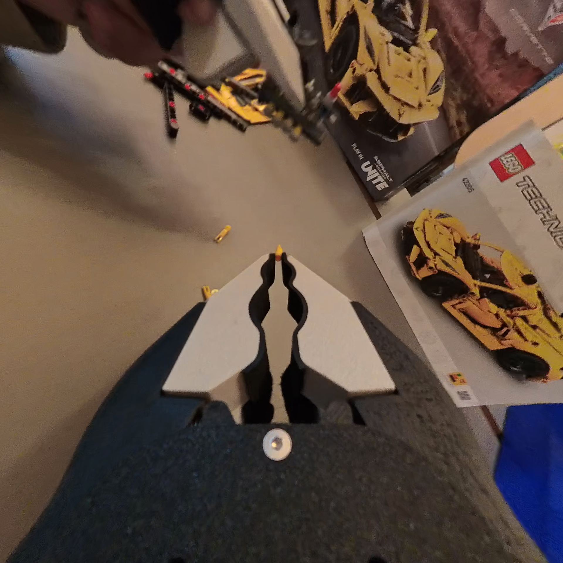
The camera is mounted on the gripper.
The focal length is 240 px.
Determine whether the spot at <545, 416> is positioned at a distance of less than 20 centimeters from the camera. No
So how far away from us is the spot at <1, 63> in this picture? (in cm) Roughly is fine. 18 centimeters
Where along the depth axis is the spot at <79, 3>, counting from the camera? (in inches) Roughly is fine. 6 inches
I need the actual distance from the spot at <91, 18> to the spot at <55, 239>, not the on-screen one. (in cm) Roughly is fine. 14 centimeters
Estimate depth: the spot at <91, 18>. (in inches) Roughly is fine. 6 inches
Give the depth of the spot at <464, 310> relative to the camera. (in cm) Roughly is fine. 28 centimeters
